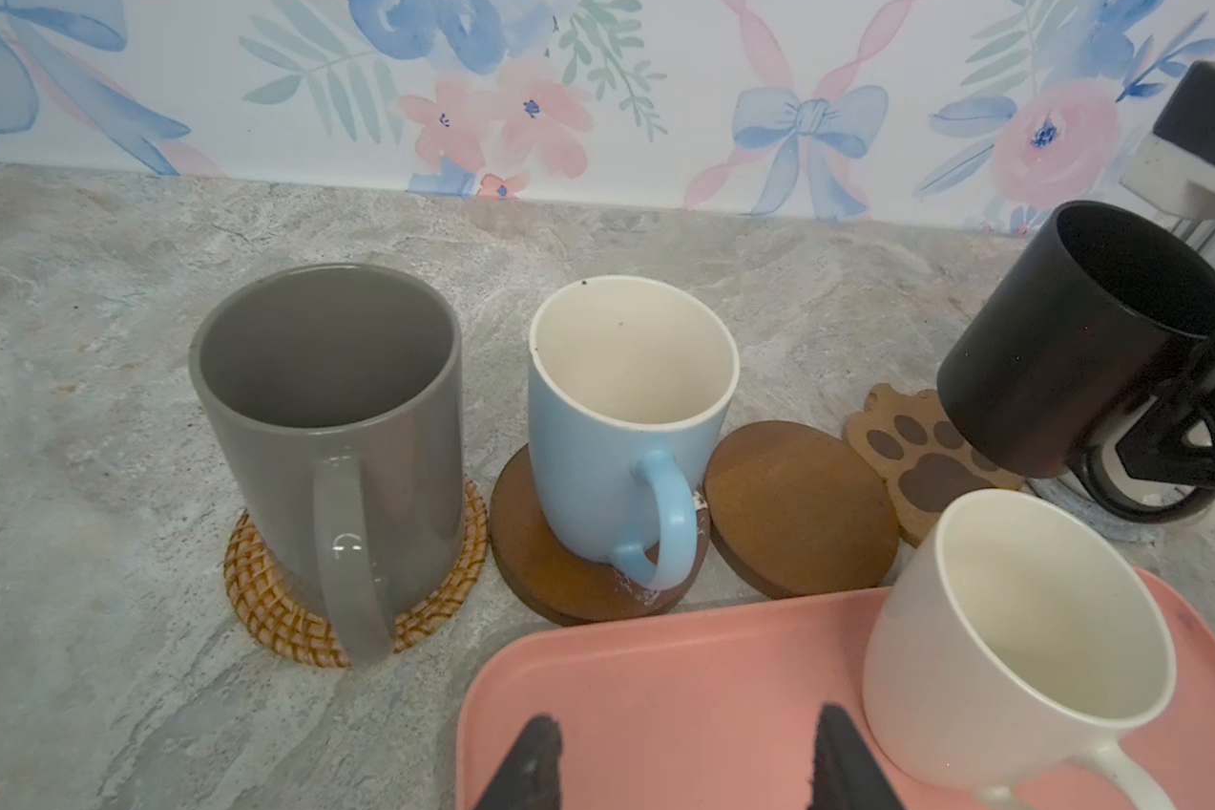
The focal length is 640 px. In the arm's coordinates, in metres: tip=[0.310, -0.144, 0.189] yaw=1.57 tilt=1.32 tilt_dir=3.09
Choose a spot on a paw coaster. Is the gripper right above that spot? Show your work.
Paw coaster: pixel (916, 441)
Going straight down, the gripper lands: below the picture
Gap right in the picture ≈ 0.191 m
Gap up in the picture ≈ 0.243 m
Picture right, in the arm's axes = (cos(yaw), sin(yaw)) = (cos(1.57), sin(1.57)) = (0.001, 1.000)
Picture up, in the arm's axes = (-sin(yaw), cos(yaw)) = (-1.000, 0.001)
Move = gap right × picture right + gap up × picture up = 0.191 × (0.001, 1.000) + 0.243 × (-1.000, 0.001) = (-0.243, 0.191) m
Target = tip + move = (0.310, -0.144) + (-0.243, 0.191) = (0.067, 0.047) m
Length of the move = √((-0.243)² + 0.191²) = 0.309 m
Lined up (within 0.02 m)? 0.309 ≥ 0.02, so no
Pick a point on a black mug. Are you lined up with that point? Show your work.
Black mug: pixel (1063, 346)
Going straight down, the gripper lands: below the picture
Gap right in the picture ≈ 0.184 m
Gap up in the picture ≈ 0.181 m
Picture right, in the arm's axes = (cos(yaw), sin(yaw)) = (cos(1.57), sin(1.57)) = (0.001, 1.000)
Picture up, in the arm's axes = (-sin(yaw), cos(yaw)) = (-1.000, 0.001)
Move = gap right × picture right + gap up × picture up = 0.184 × (0.001, 1.000) + 0.181 × (-1.000, 0.001) = (-0.181, 0.184) m
Target = tip + move = (0.310, -0.144) + (-0.181, 0.184) = (0.129, 0.040) m
Length of the move = √((-0.181)² + 0.184²) = 0.258 m
Lined up (within 0.02 m)? 0.258 ≥ 0.02, so no
